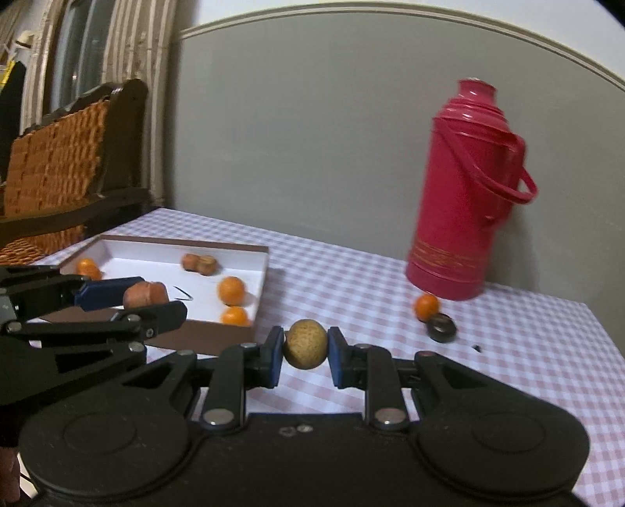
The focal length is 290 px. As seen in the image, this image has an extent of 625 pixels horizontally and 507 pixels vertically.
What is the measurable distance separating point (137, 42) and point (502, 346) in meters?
1.157

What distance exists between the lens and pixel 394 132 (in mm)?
526

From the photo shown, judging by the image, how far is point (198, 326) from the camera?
273mm

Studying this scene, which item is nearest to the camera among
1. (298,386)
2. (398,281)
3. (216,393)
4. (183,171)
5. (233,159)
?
(216,393)

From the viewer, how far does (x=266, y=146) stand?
0.646 m

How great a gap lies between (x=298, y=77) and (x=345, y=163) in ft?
0.754

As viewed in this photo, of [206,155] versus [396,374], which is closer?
[396,374]

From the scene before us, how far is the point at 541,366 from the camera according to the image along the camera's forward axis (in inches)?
11.17

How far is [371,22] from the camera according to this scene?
0.446 meters

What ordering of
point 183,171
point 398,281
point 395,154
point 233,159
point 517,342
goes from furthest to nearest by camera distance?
point 183,171 → point 233,159 → point 395,154 → point 398,281 → point 517,342

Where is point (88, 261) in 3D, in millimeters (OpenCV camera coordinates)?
(-354, -6, 379)

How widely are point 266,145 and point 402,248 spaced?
15.47 inches

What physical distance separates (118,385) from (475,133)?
46.8 centimetres

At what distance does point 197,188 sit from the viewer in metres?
0.767

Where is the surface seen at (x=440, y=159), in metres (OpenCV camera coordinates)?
(0.211, -0.165, 0.400)

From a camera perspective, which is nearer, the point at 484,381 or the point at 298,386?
the point at 484,381

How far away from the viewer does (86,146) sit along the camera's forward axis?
0.625 metres

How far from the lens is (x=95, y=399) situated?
0.168ft

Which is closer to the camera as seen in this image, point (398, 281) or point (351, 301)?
point (351, 301)

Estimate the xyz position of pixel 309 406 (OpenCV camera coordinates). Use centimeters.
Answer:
(0.4, 13.1, 24.6)

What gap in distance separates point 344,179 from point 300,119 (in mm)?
168

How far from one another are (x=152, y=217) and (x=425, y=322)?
688mm

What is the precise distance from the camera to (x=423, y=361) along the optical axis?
0.277ft
